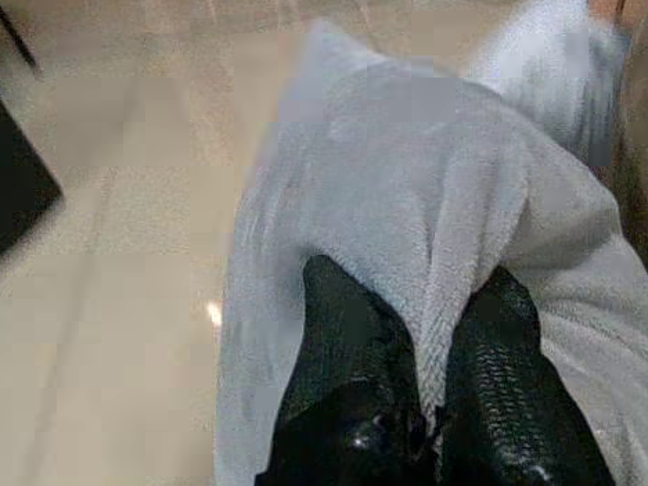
The depth of the pillow at column 436, row 197 is 8.0 centimeters.
From the viewpoint of this photo, point column 434, row 395 is 6.3 centimeters away.
The pillow at column 436, row 197 and point column 434, row 395 sit about 3.0 centimeters from each other.
The z-distance from the camera to point column 405, row 111 is 11.6 centimeters.
The distance from point column 405, row 111 to point column 555, row 317 is 5.1 centimeters.
Given point column 398, row 341 and point column 571, row 21, the farther one from the lens is point column 571, row 21.
Between point column 555, row 317 and point column 353, row 366, the more distant from the lens is point column 555, row 317.
Point column 647, row 423 lies at roughly 9.5 centimeters from the camera.
